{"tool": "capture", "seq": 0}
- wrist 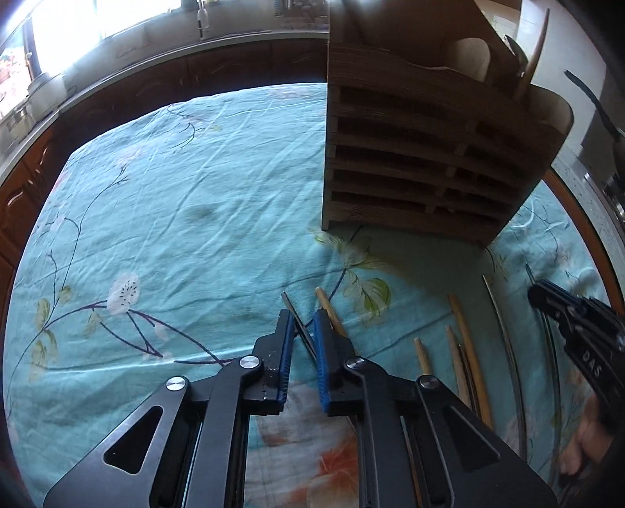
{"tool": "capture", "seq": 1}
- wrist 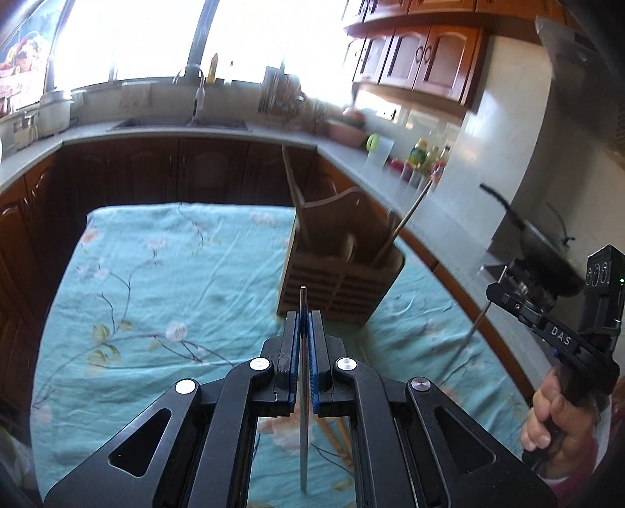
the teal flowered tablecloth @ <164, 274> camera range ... 33 cm.
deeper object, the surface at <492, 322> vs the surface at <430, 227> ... The surface at <430, 227>.
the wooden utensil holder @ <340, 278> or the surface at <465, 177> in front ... The wooden utensil holder @ <340, 278>.
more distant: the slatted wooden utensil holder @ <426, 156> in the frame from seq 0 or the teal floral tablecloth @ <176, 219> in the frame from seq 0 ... The teal floral tablecloth.
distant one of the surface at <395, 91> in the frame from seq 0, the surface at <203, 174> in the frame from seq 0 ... The surface at <203, 174> in the frame from seq 0.
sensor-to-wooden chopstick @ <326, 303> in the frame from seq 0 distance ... 13 cm.
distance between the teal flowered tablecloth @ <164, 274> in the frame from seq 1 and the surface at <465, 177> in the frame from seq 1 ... 99 cm.
